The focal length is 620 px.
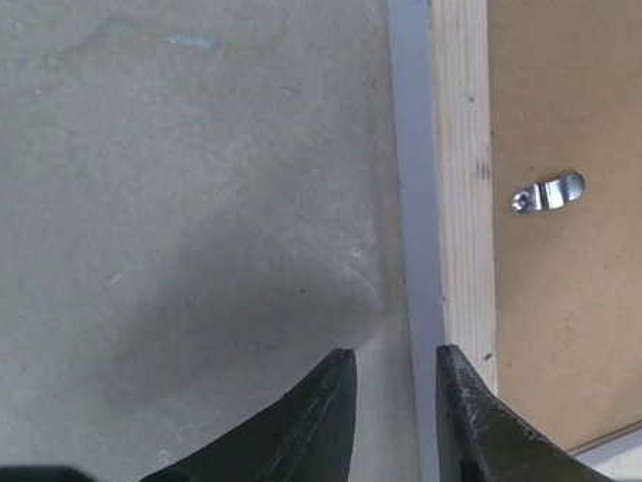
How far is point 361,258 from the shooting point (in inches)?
6.25

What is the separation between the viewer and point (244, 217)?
147 millimetres

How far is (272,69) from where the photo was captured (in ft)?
0.467

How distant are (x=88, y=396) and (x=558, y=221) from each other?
12.6cm

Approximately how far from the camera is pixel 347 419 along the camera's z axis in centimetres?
12.4

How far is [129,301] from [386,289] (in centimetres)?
6.2

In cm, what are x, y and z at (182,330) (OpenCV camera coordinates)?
(-3.1, 2.1, 14.9)

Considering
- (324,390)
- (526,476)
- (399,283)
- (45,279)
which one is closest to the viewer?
(526,476)

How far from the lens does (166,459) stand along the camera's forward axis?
0.508 ft

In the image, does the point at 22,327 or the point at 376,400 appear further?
the point at 376,400

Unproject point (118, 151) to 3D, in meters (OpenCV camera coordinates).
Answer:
(-0.041, -0.018, 0.137)

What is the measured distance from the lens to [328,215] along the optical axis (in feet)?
0.504

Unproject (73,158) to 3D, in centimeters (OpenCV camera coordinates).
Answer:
(-4.9, -1.6, 13.5)

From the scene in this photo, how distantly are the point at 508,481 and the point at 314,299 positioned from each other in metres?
0.093

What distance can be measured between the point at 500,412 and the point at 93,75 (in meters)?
0.102

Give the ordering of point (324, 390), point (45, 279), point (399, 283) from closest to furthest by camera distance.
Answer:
point (324, 390), point (45, 279), point (399, 283)

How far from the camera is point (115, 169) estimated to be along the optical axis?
0.137m

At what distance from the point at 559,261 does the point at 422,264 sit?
0.146 feet

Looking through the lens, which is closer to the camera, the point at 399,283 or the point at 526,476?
the point at 526,476

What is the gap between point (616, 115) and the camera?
16.3cm

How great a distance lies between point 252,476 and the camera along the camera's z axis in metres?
0.075

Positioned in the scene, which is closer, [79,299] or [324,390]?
[324,390]

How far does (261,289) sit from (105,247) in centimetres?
3.5
